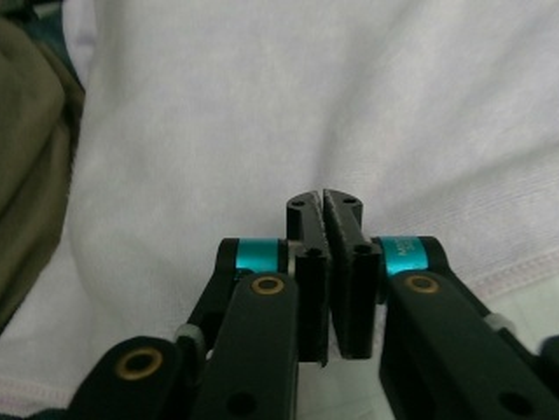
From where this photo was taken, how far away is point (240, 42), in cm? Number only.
16.2
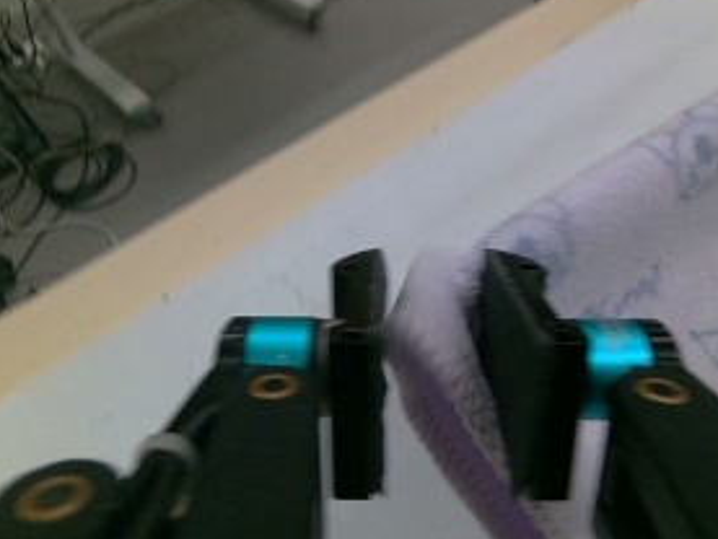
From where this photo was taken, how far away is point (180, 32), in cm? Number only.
174.0
